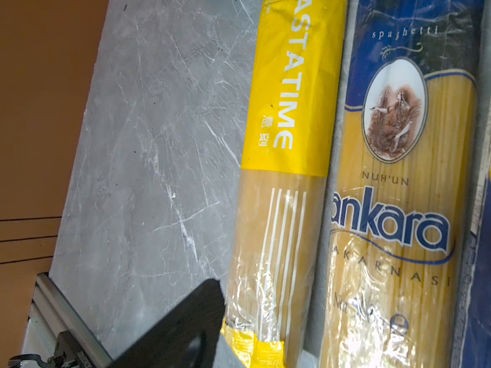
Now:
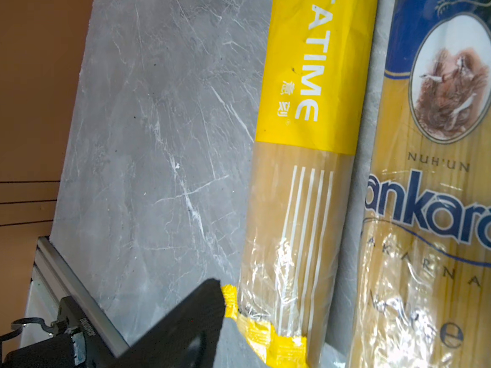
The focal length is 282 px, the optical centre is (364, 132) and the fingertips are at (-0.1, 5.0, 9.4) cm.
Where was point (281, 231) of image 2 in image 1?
[261, 246]
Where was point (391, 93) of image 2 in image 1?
[349, 123]
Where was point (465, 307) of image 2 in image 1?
[409, 300]
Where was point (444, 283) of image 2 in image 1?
[392, 281]
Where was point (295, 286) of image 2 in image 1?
[274, 295]
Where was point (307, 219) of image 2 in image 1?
[284, 234]
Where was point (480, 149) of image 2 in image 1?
[417, 166]
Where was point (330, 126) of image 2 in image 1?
[303, 153]
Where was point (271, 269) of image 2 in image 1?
[253, 281]
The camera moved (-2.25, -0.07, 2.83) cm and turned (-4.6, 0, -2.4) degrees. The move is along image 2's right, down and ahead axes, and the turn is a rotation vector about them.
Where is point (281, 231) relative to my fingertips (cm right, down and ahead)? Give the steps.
Same point in image 1: (261, 246)
Lens distortion: small
Without the rotation = (261, 246) rotated by (4.6, 0, 2.4) degrees = (260, 216)
Parallax in x = 260 − 281 = -21 px
Pixels from centre = 260 − 364 = -104 px
Depth = (focal length × move right − pixels from centre × move ahead) ÷ parallax = (282 × (-2.25) − (-104) × 2.83) ÷ (-21) = (-634.5 − (-294.32)) ÷ (-21) = -340.18 ÷ (-21) = 16.2 cm
Right of the camera ≈ -4.8 cm
Down from the camera ≈ 5.3 cm
From the fingertips = (right, down, depth) − fingertips = (-4.8, 5.3, 16.2) − (-0.1, 5.0, 9.4) = (-4.7, 0.3, 6.8) cm
Between the fingers? no
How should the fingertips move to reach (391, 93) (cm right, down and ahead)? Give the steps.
Same point in image 1: (349, 123)
Lens distortion: small
Without the rotation = (349, 123) rotated by (4.6, 0, 2.4) degrees = (350, 100)
Parallax in x = 350 − 391 = -41 px
Pixels from centre = 350 − 364 = -14 px
Depth = (focal length × move right − pixels from centre × move ahead) ÷ parallax = (282 × (-2.25) − (-14) × 2.83) ÷ (-41) = (-634.5 − (-39.62)) ÷ (-41) = -594.88 ÷ (-41) = 14.5 cm
Right of the camera = (x − centre x) × depth ÷ focal length = (391 − 364) × 14.5 ÷ 282 = 1.4 cm
Down from the camera = (y − centre y) × depth ÷ focal length = (93 − 132) × 14.5 ÷ 282 = -2.0 cm
From the fingertips = (right, down, depth) − fingertips = (1.4, -2.0, 14.5) − (-0.1, 5.0, 9.4) = (1.5, -7.0, 5.1) cm
Between the fingers? no
